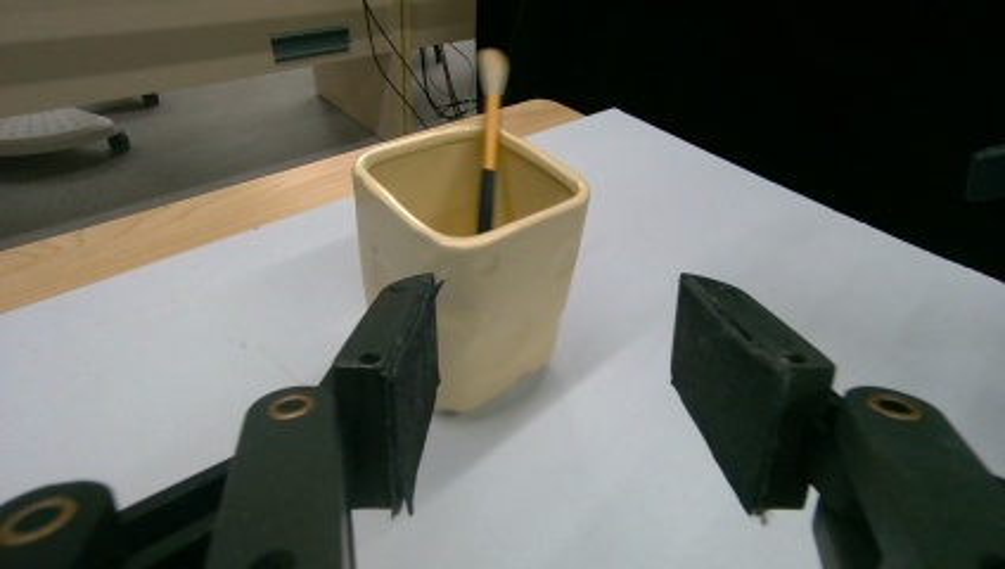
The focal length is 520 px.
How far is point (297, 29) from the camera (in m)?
1.310
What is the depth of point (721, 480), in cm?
24.0
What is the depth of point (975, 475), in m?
0.055
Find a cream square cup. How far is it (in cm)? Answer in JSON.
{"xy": [503, 266], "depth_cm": 19.6}
